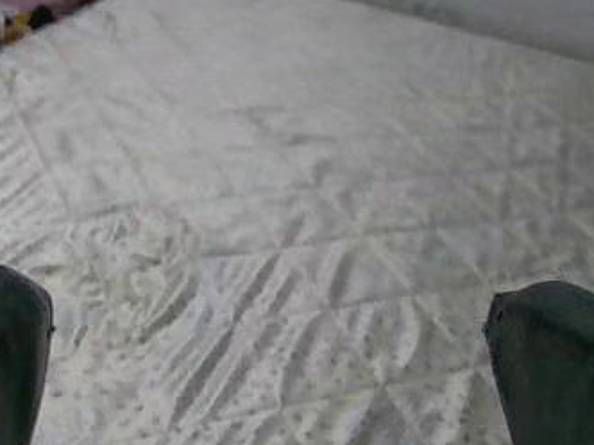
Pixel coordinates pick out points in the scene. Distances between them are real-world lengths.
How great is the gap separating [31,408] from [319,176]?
2.613 ft

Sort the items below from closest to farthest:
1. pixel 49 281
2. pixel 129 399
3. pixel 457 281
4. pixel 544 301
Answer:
1. pixel 544 301
2. pixel 129 399
3. pixel 49 281
4. pixel 457 281

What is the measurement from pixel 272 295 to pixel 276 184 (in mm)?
196

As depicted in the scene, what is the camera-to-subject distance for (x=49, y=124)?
87.9cm

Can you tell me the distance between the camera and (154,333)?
0.62m

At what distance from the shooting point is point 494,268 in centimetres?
79.1

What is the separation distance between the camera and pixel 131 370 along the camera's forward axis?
58.3 centimetres

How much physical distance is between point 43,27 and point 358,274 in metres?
0.68

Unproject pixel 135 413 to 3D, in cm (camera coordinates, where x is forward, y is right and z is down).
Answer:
(54.9, -12.6, 14.9)

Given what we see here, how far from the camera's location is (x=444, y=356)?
66.6 centimetres

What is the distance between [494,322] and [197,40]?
110.2 centimetres

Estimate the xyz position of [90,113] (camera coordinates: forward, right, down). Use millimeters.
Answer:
(915, -263, -138)

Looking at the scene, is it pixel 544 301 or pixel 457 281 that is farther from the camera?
pixel 457 281

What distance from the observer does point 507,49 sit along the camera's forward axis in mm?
1324

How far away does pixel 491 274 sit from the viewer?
780 millimetres

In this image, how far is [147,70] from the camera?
40.89 inches

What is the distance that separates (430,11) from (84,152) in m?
0.80

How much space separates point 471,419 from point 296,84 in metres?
0.60

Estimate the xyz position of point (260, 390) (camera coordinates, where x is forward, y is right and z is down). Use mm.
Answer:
(592, -30, 139)

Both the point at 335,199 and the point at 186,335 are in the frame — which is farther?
the point at 335,199

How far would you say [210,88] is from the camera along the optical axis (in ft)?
3.35

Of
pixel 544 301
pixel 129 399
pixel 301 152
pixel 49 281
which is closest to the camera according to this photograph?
pixel 544 301
